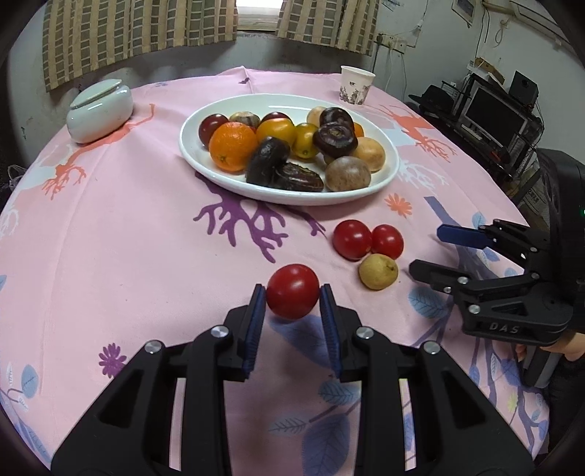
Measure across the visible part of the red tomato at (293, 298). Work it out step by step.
Real size ≈ 3.1 cm
Edge pixels: (293, 263), (293, 320)
Size in the image = 320 - 263 = 57 px
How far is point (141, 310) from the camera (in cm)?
12.0
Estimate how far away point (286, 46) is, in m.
0.75
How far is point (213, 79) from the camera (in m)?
0.42
